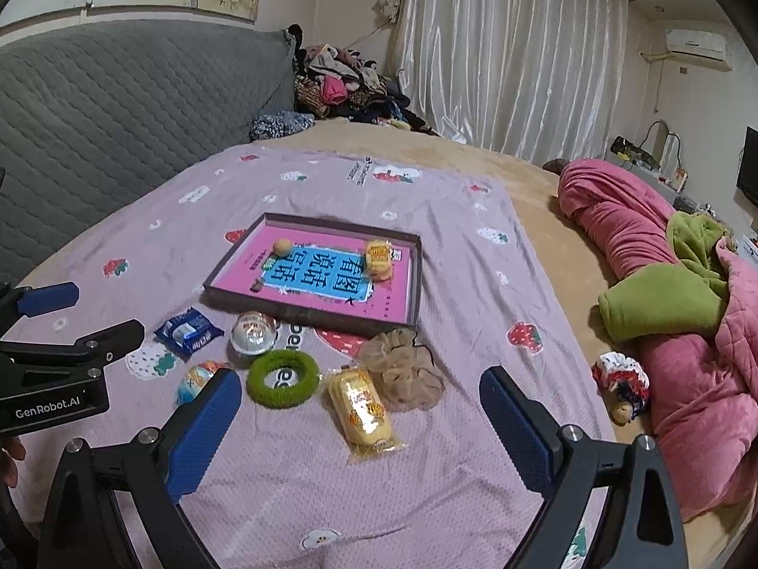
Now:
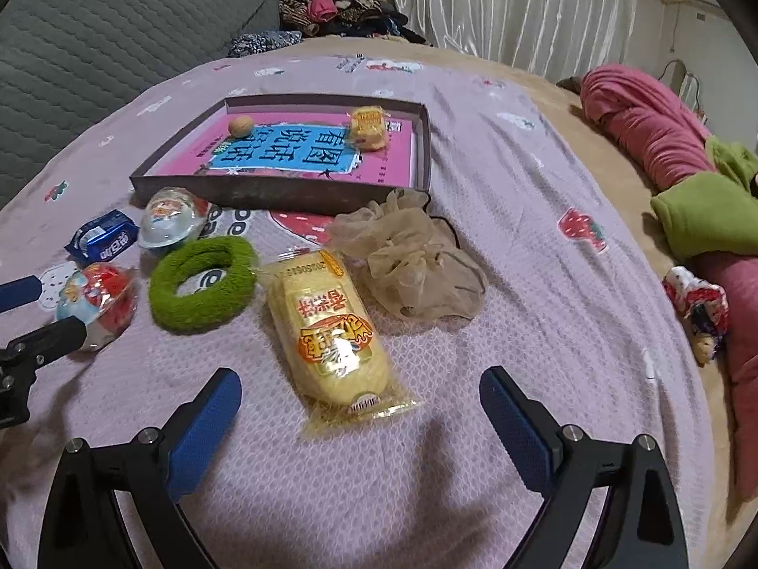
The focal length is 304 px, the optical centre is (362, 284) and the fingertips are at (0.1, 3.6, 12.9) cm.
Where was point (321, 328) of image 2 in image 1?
[360, 409]
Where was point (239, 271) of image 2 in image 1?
[310, 376]
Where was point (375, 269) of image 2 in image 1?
[386, 379]
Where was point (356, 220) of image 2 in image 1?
[375, 350]
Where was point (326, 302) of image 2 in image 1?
[362, 397]
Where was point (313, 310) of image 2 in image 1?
[356, 401]
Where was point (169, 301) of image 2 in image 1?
[267, 390]
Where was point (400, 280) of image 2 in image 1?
[398, 385]
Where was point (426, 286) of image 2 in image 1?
[412, 387]
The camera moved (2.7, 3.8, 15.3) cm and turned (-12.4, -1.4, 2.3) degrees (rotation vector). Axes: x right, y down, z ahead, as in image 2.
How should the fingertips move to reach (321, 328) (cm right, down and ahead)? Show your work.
In image 1: (360, 409)
Lens distortion: small
Corrected for the turn = (360, 409) rotated by (12.4, 1.4, -2.3) degrees = (371, 337)
Disparity in x = 371 - 321 = 50 px
Pixels from centre = 371 - 362 = 9 px
Depth = (focal length * move right - pixels from centre * move ahead) / disparity = (304 * 2.7 - 9 * 15.3) / 50 = (820.8 - 137.7) / 50 = 683.1 / 50 = 13.7 cm
Right of the camera = (x - centre x) * depth / focal length = (321 - 362) * 13.7 / 304 = -1.8 cm
Down from the camera = (y - centre y) * depth / focal length = (328 - 284) * 13.7 / 304 = 2.0 cm
From the fingertips = (right, down, depth) - fingertips = (-1.8, 2.0, 13.7) - (0.1, 3.6, 12.9) = (-1.9, -1.6, 0.8) cm
Between the fingers? maybe
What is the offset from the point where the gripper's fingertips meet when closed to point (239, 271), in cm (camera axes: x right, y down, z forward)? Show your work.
In image 1: (310, 376)
Lens distortion: small
Corrected for the turn = (310, 376) rotated by (12.4, 1.4, -2.3) degrees = (322, 309)
Disparity in x = 322 - 239 = 83 px
Pixels from centre = 322 - 362 = -40 px
Depth = (focal length * move right - pixels from centre * move ahead) / disparity = (304 * 2.7 - (-40) * 15.3) / 83 = (820.8 - (-612)) / 83 = 1432.8 / 83 = 17.3 cm
Right of the camera ≈ -7.4 cm
Down from the camera ≈ -0.7 cm
From the fingertips = (right, down, depth) - fingertips = (-7.4, -0.7, 17.3) - (0.1, 3.6, 12.9) = (-7.5, -4.3, 4.4) cm
Between the fingers? no
